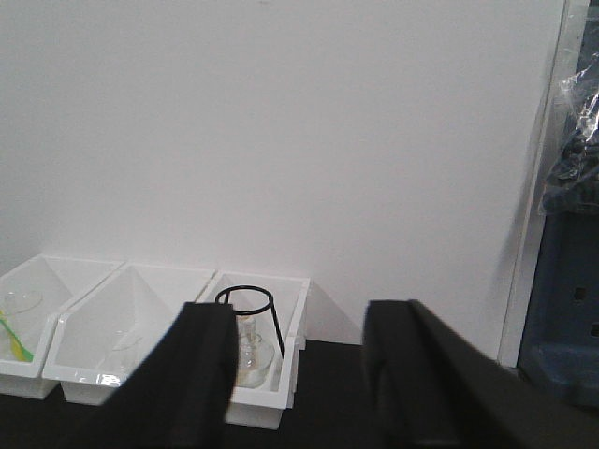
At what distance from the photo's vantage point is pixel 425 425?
7.4 cm

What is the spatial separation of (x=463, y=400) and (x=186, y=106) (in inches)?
27.20

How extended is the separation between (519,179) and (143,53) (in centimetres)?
58.4

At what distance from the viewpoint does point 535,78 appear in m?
0.643

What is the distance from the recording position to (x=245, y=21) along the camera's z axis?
0.665 m

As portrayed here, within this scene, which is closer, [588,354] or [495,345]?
[588,354]

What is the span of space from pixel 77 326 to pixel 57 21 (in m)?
0.447

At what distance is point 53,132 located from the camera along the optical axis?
746 millimetres

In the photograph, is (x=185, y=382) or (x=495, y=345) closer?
(x=185, y=382)

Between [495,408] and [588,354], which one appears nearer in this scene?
[495,408]

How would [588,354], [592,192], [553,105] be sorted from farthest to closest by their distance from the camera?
[588,354] > [553,105] > [592,192]

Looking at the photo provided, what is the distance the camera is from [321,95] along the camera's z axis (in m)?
0.682

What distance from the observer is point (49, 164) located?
0.762 m

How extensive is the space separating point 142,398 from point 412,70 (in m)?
0.651

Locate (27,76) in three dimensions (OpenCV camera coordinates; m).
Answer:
(-0.420, -0.208, 0.723)

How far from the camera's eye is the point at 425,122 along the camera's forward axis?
0.676 metres

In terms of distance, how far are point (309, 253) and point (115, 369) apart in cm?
33.8

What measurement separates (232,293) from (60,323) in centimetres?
22.9

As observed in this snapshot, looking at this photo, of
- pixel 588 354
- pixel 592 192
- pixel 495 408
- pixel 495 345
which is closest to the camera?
pixel 495 408

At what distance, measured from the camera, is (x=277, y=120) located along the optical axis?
0.699 m

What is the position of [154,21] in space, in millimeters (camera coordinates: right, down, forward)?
(-209, -274, 678)

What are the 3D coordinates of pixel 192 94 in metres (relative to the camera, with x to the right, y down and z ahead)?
(-0.161, -0.176, 0.703)

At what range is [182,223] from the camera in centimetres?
76.7
